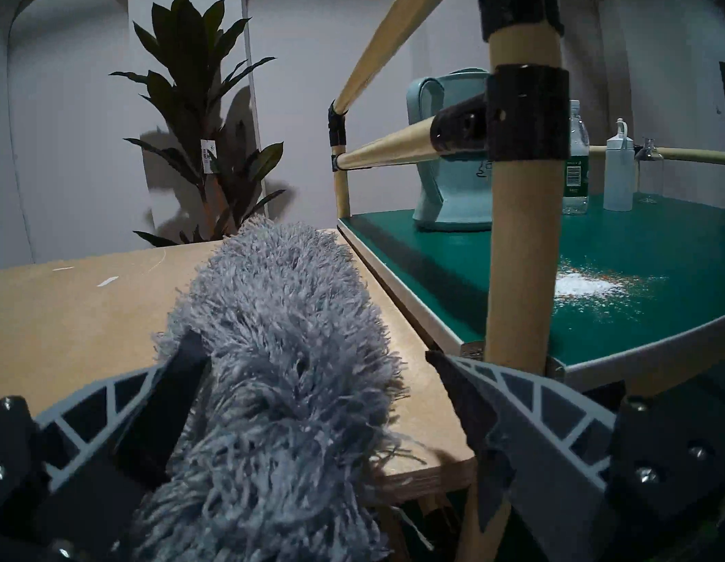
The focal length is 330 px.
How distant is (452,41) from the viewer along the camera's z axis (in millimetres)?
1386

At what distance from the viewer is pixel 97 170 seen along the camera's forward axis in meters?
1.340

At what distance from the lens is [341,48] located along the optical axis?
1.458 meters

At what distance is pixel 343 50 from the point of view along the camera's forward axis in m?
1.463

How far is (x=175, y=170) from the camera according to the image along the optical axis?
128.4cm

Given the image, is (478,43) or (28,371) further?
(478,43)

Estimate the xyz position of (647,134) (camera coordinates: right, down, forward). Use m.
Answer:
(1.722, -0.852, 1.730)

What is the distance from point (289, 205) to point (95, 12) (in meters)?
1.350

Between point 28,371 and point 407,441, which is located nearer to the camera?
point 407,441

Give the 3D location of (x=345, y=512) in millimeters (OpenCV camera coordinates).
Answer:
(-4, 62, 85)

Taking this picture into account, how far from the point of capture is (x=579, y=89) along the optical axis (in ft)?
5.811

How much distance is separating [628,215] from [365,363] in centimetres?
58.1

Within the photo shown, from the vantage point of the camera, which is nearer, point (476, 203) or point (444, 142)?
point (444, 142)

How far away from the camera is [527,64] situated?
0.109 m

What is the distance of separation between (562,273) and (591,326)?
10.2cm

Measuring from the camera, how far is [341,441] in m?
0.106

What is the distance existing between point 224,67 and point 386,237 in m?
1.252
